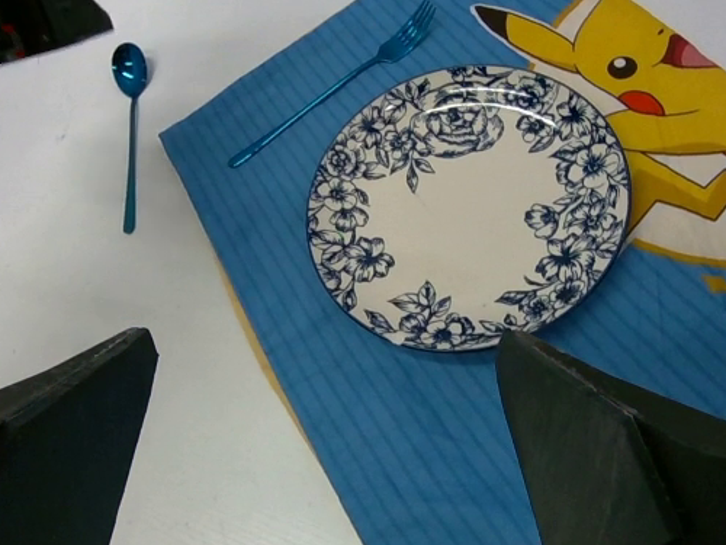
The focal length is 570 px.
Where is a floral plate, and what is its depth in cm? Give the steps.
Position in the image: (469, 202)
Opposite edges: (314, 258), (623, 155)
Size in pixels = √((623 - 314)² + (258 - 155)²) = 326 px
Physical size ≈ 21.2 cm
Depth = focal length · physical size / size in pixels = 570 · 21.2 / 326 = 37.1 cm
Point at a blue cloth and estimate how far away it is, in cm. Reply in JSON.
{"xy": [405, 428], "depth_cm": 35.9}
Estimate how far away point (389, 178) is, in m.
0.428
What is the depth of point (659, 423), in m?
0.082
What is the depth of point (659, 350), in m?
0.329
